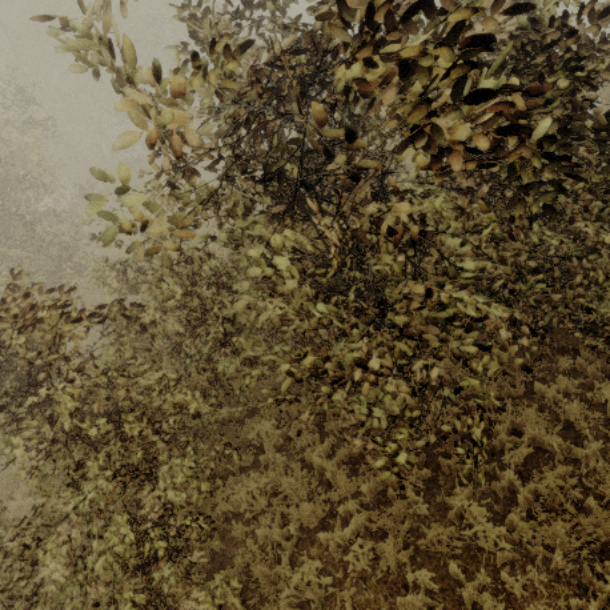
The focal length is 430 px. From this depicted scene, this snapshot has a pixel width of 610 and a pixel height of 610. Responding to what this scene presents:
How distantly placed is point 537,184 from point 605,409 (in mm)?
4547

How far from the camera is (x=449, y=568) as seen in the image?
5685 millimetres

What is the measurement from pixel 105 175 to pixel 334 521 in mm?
6151

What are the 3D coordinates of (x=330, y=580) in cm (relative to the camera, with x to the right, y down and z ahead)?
(30, 347, 570)

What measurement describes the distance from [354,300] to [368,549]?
12.6 feet

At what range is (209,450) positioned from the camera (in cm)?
809

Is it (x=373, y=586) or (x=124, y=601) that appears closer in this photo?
(x=124, y=601)

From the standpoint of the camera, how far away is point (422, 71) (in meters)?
2.24

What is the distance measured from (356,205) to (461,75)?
1.49m

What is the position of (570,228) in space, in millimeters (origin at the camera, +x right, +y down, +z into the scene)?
(2851, -852, 4778)

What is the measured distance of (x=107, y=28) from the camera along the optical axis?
9.30 ft

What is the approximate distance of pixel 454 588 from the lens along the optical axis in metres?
5.71

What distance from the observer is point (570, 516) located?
5288mm

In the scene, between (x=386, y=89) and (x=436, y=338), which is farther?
(x=436, y=338)

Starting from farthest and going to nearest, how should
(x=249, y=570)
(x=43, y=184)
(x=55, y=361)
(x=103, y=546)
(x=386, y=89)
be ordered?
(x=43, y=184), (x=249, y=570), (x=55, y=361), (x=103, y=546), (x=386, y=89)

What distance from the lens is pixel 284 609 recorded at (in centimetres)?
592

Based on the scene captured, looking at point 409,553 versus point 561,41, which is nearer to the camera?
point 561,41

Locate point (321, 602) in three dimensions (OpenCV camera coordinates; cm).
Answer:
(19, 397, 603)

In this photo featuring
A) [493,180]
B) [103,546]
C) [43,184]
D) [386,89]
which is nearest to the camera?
[386,89]

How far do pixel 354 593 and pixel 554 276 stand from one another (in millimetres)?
5074

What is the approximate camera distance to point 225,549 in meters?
6.95

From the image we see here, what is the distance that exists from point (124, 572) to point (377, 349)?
3.74 meters

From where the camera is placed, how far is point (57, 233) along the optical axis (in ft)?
41.4
